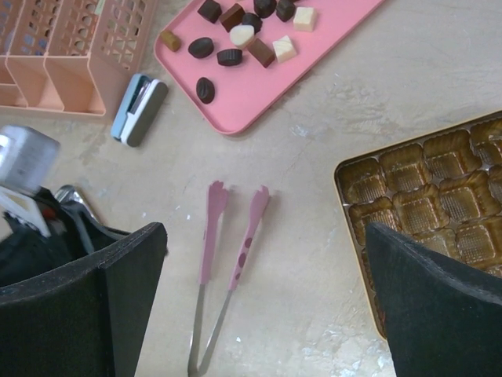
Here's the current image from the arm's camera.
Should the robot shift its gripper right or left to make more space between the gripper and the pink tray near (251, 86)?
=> right
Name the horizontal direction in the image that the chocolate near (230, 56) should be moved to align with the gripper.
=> right
